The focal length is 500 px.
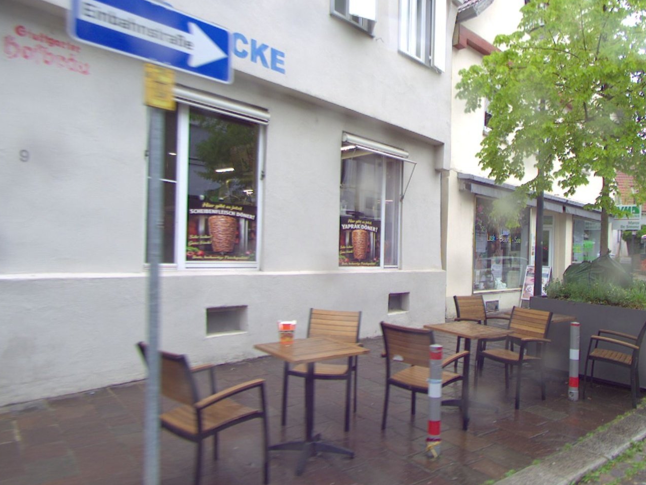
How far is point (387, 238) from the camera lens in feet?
28.2

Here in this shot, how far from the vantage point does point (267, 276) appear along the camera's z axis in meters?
6.61

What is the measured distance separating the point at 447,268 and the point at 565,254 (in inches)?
255

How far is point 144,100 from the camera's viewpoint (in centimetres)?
258

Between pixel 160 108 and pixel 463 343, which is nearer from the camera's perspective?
pixel 160 108

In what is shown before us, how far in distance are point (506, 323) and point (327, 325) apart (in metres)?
2.05

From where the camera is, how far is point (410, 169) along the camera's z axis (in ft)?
29.2

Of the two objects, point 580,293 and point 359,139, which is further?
point 359,139

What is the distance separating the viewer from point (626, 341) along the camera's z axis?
460 centimetres

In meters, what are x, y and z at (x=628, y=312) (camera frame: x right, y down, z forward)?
(3.42, 0.75, 5.18)

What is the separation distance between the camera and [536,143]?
240 inches

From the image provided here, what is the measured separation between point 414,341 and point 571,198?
830cm

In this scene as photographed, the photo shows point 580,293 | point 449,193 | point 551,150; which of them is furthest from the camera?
point 449,193

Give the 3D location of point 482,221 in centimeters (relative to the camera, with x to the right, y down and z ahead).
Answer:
(395, -50, 1196)

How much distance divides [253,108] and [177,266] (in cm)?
352

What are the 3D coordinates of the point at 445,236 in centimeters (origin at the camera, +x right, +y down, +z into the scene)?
(258, -12, 1026)

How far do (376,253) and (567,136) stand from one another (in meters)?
3.52

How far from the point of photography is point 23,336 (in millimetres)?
4786

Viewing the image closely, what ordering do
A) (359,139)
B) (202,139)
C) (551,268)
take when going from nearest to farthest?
(202,139)
(359,139)
(551,268)

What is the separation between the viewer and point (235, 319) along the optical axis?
648 cm

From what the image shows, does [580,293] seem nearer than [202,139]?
No

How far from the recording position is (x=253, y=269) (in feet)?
21.5

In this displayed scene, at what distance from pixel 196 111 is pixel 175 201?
3.38 meters
